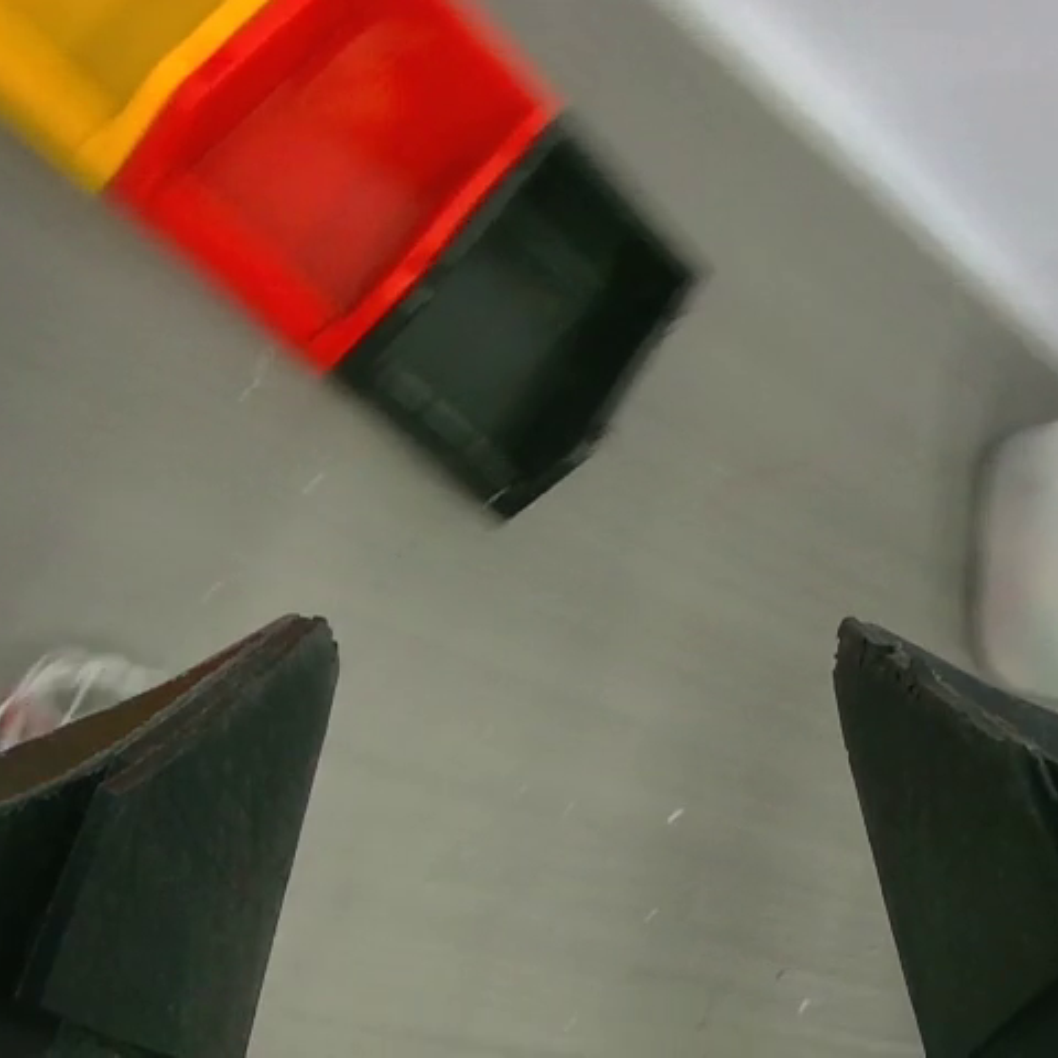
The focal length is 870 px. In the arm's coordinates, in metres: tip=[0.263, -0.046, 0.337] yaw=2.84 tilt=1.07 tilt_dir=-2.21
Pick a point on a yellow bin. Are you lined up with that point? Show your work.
Yellow bin: pixel (82, 76)
Spot straight below the gripper: (241, 625)
Error right in the picture: about -0.081 m
Error up in the picture: about 0.252 m
Picture right, in the arm's axes = (cos(yaw), sin(yaw)) = (cos(2.84), sin(2.84)) = (-0.955, 0.297)
Picture up, in the arm's axes = (-sin(yaw), cos(yaw)) = (-0.297, -0.955)
Move = error right * picture right + error up * picture up = -0.081 * (-0.955, 0.297) + 0.252 * (-0.297, -0.955) = (0.003, -0.265) m
Target = tip + move = (0.263, -0.046) + (0.003, -0.265) = (0.266, -0.311) m
Length of the move = sqrt(0.003^2 + (-0.265)^2) = 0.265 m
Lined up (within 0.02 m)? 0.265 >= 0.02, so no
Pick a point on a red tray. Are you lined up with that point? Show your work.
Red tray: pixel (322, 155)
Spot straight below the gripper: (241, 625)
Error right in the picture: about 0.029 m
Error up in the picture: about 0.246 m
Picture right, in the arm's axes = (cos(yaw), sin(yaw)) = (cos(2.84), sin(2.84)) = (-0.955, 0.297)
Picture up, in the arm's axes = (-sin(yaw), cos(yaw)) = (-0.297, -0.955)
Move = error right * picture right + error up * picture up = 0.029 * (-0.955, 0.297) + 0.246 * (-0.297, -0.955) = (-0.101, -0.226) m
Target = tip + move = (0.263, -0.046) + (-0.101, -0.226) = (0.162, -0.272) m
Length of the move = sqrt((-0.101)^2 + (-0.226)^2) = 0.248 m
Lined up (within 0.02 m)? 0.248 >= 0.02, so no
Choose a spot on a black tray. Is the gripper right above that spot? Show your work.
Black tray: pixel (503, 362)
Spot straight below the gripper: (241, 625)
Error right in the picture: about 0.137 m
Error up in the picture: about 0.150 m
Picture right, in the arm's axes = (cos(yaw), sin(yaw)) = (cos(2.84), sin(2.84)) = (-0.955, 0.297)
Picture up, in the arm's axes = (-sin(yaw), cos(yaw)) = (-0.297, -0.955)
Move = error right * picture right + error up * picture up = 0.137 * (-0.955, 0.297) + 0.150 * (-0.297, -0.955) = (-0.175, -0.103) m
Target = tip + move = (0.263, -0.046) + (-0.175, -0.103) = (0.088, -0.149) m
Length of the move = sqrt((-0.175)^2 + (-0.103)^2) = 0.203 m
Lined up (within 0.02 m)? 0.203 >= 0.02, so no
